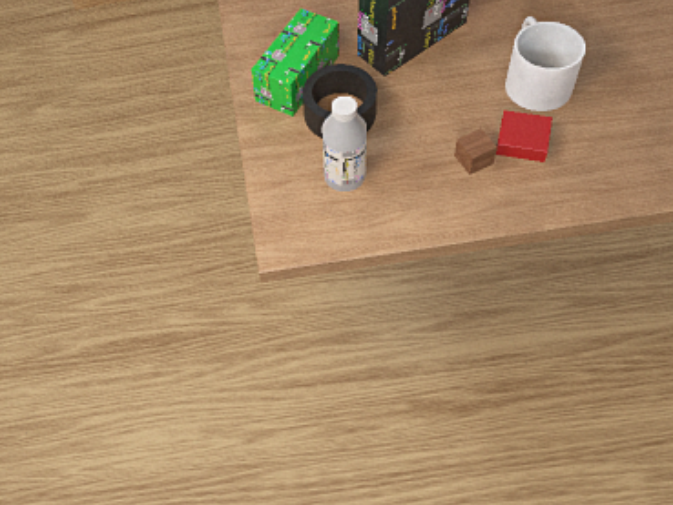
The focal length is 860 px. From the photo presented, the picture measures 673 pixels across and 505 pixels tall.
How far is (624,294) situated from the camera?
1890 mm

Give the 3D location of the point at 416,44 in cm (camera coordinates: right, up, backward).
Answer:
(11.5, 30.2, -126.5)

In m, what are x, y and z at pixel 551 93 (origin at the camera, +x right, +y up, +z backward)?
(0.284, 0.214, -1.200)

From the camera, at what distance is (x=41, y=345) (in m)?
1.827

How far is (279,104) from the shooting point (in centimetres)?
122.3

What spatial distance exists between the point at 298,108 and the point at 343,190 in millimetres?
157

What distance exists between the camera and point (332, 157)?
3.630 ft

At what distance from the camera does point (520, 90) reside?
121.2 centimetres

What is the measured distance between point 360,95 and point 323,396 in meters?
0.743

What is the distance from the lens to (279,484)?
168.2 centimetres

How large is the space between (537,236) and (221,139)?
3.732 ft

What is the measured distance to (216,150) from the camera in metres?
2.096

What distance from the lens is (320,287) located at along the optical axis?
1900 millimetres
